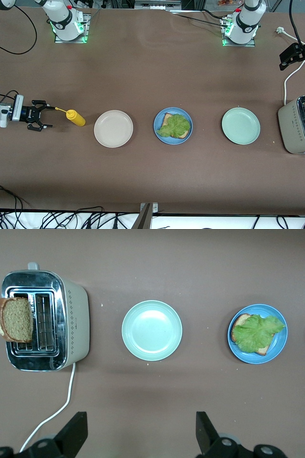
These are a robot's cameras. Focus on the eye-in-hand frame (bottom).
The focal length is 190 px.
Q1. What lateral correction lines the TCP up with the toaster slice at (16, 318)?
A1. Left: 31.3 cm.

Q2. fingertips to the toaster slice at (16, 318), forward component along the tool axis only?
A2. 27.6 cm.

